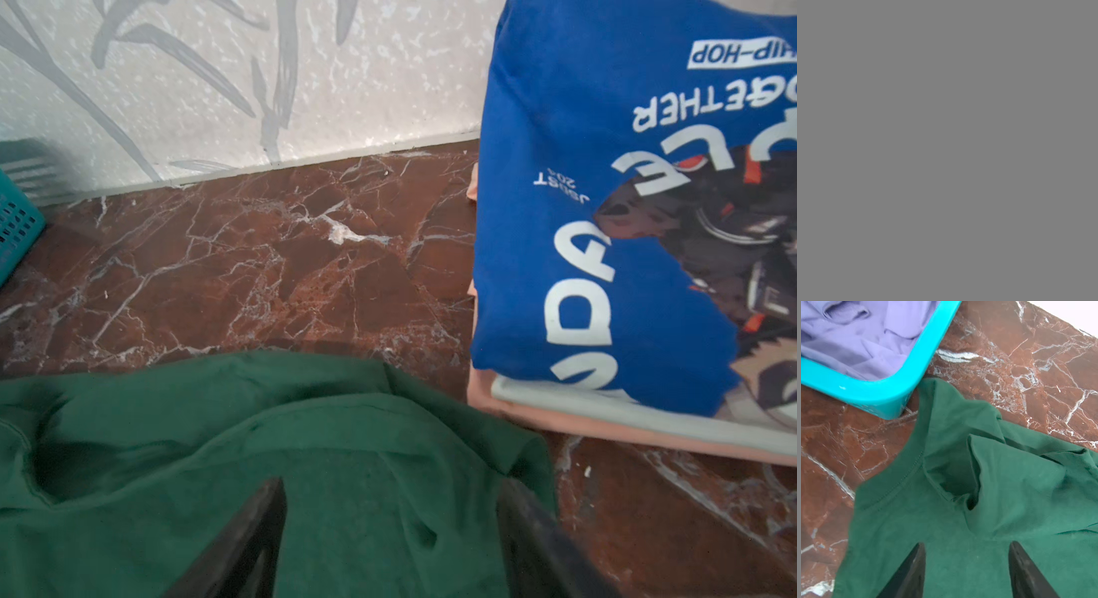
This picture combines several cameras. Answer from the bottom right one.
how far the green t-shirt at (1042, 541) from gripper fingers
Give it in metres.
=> 0.148
